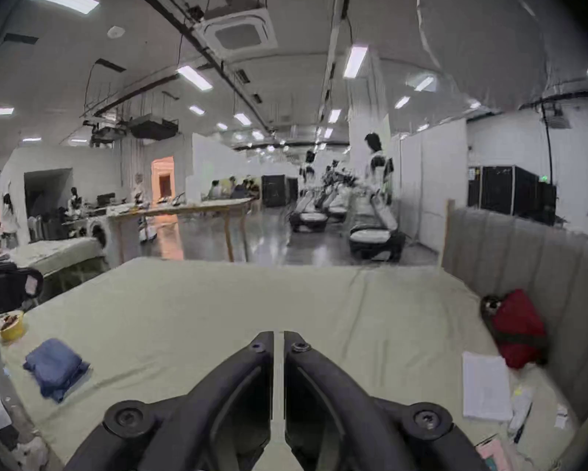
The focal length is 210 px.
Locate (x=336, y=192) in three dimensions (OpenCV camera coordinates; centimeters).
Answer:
(103.6, -104.6, 497.8)

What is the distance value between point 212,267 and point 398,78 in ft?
26.730

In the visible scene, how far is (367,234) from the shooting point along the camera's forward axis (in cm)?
245.4

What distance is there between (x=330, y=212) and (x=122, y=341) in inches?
184.89

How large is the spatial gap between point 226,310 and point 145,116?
23.514 feet

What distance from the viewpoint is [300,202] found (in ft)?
13.068

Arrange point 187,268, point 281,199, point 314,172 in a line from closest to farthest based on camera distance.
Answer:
point 187,268 → point 314,172 → point 281,199

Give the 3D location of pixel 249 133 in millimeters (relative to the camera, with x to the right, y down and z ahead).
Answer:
(-1767, -4202, 7830)

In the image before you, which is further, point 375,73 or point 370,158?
point 375,73

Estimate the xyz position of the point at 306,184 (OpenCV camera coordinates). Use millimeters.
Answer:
(234, -964, 3854)

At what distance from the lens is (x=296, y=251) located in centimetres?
303.6

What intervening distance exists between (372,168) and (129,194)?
794.6 cm

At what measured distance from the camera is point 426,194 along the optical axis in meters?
2.790

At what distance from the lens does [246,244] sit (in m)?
2.643

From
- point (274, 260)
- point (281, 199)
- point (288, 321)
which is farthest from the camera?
point (281, 199)

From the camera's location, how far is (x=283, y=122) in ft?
27.972

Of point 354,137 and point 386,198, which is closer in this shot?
point 386,198

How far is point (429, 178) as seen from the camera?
2.679 m

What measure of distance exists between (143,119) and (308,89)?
5.983m

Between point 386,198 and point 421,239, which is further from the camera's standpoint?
point 421,239

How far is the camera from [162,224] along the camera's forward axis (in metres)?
5.676

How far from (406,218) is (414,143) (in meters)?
1.356

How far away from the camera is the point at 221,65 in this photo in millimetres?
3454
